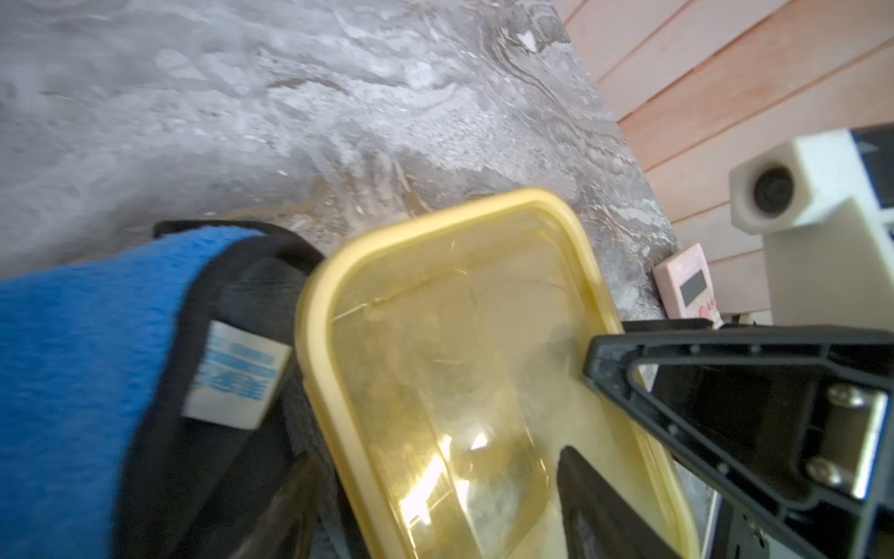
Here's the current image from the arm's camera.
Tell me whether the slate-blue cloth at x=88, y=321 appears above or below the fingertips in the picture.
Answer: above
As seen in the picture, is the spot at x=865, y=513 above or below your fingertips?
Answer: below
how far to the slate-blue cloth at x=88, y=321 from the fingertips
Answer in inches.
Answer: 3.9
